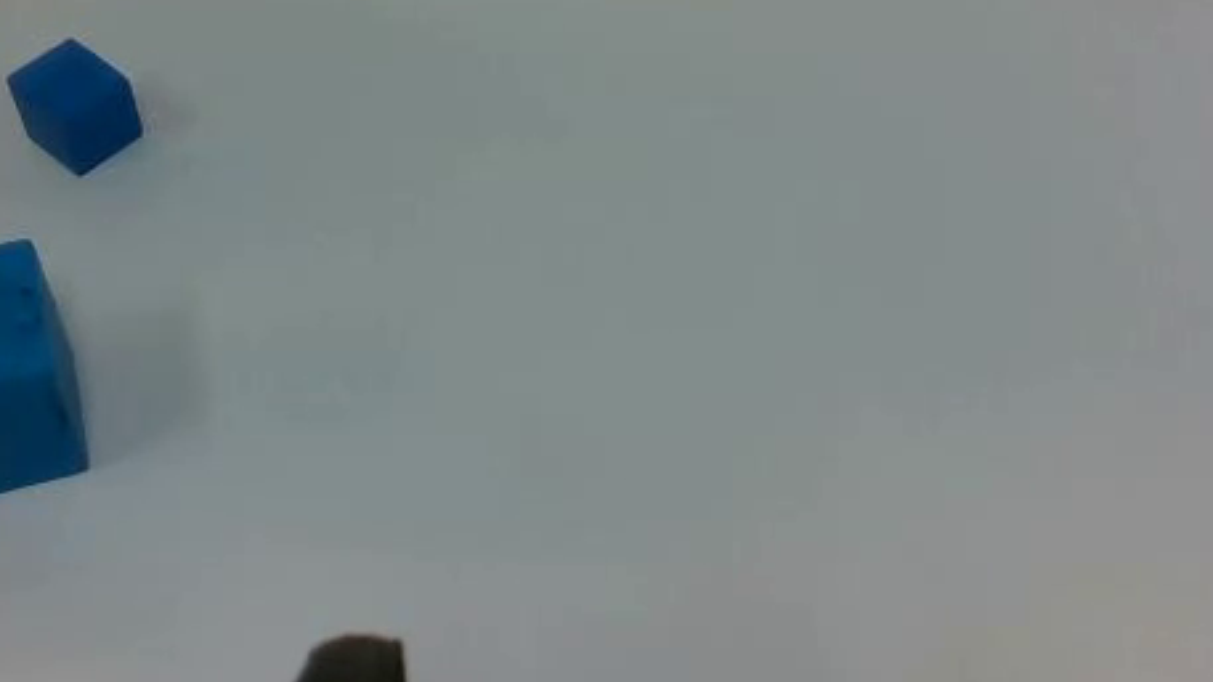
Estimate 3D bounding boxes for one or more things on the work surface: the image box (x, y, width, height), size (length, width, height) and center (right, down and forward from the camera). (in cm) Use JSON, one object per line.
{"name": "blue cube", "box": [8, 40, 135, 135], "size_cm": [3.1, 2.9, 3.0], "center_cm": [-17.8, -7.6, 53.1]}

